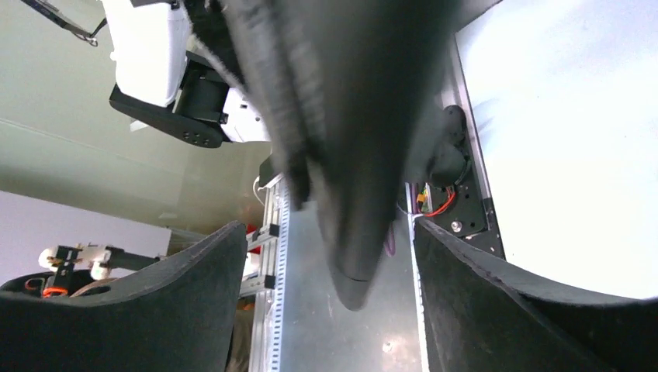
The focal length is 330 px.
| the surface at (x=81, y=181) camera depth | 1.624 metres |
| estimated depth of the surface at (x=463, y=321) | 0.093 metres |
| sensor-to-surface at (x=231, y=101) distance | 0.390 metres |
| the surface at (x=131, y=257) depth estimate | 0.916 metres |
| the surface at (x=406, y=250) camera distance | 0.503 metres |
